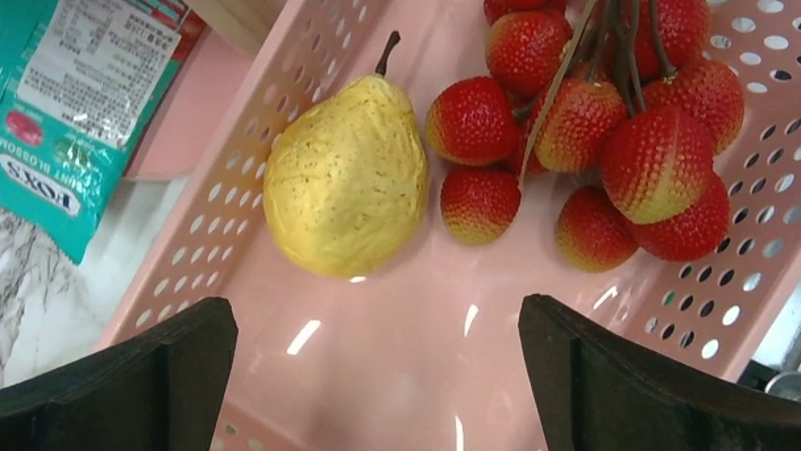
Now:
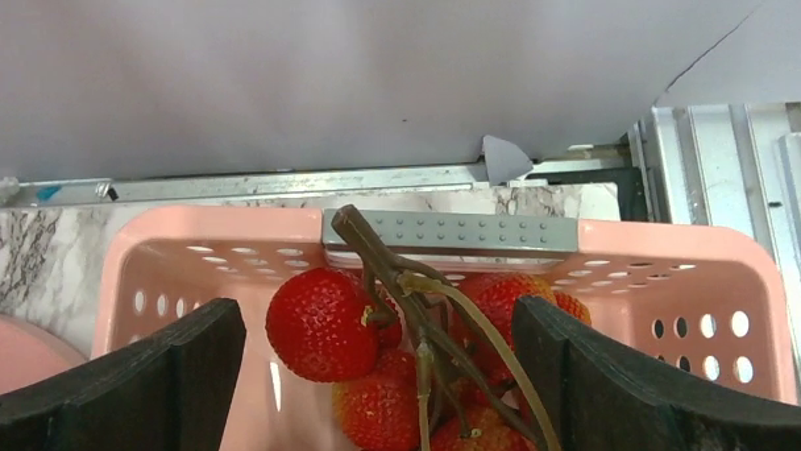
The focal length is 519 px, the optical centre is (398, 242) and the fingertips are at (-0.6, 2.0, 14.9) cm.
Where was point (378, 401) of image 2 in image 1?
[535, 31]
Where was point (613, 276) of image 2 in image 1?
[769, 45]
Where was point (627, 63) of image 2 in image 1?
out of view
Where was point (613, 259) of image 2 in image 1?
[789, 1]
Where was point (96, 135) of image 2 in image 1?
out of view
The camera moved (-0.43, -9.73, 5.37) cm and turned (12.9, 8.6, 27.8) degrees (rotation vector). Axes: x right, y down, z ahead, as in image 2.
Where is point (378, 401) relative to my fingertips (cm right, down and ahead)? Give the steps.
Same point in image 1: (535, 31)
Lens distortion: small
With the camera's turn undone = (535, 31) rotated by (-12.9, -8.6, -27.8) degrees = (373, 138)
Parallax in y = 138 - 401 = -263 px
Pixels from centre = 138 - 242 = -104 px
Depth = (focal length * move down - pixels from centre * move ahead) / parallax = (519 * (-9.73) - (-104) * 5.37) / (-263) = (-5049.87 - (-558.48)) / (-263) = -4491.39 / (-263) = 17.1 cm
Right of the camera = (x - centre x) * depth / focal length = (378 - 398) * 17.1 / 519 = -0.7 cm
Down from the camera = (y - centre y) * depth / focal length = (401 - 242) * 17.1 / 519 = 5.2 cm
Offset = (right, down, depth) - fingertips = (-0.7, 5.2, 17.1) - (-0.6, 2.0, 14.9) = (-0.1, 3.2, 2.2) cm
Between the fingers? no
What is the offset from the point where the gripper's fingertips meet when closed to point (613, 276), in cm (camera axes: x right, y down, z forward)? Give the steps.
Same point in image 1: (769, 45)
Lens distortion: small
With the camera's turn undone = (769, 45) rotated by (-12.9, -8.6, -27.8) degrees = (555, 67)
Parallax in y = 67 - 276 = -209 px
Pixels from centre = 67 - 242 = -175 px
Depth = (focal length * move down - pixels from centre * move ahead) / parallax = (519 * (-9.73) - (-175) * 5.37) / (-209) = (-5049.87 - (-939.75)) / (-209) = -4110.12 / (-209) = 19.7 cm
Right of the camera = (x - centre x) * depth / focal length = (613 - 398) * 19.7 / 519 = 8.2 cm
Down from the camera = (y - centre y) * depth / focal length = (276 - 242) * 19.7 / 519 = 1.3 cm
Offset = (right, down, depth) - fingertips = (8.2, 1.3, 19.7) - (-0.6, 2.0, 14.9) = (8.8, -0.7, 4.8) cm
Between the fingers? no
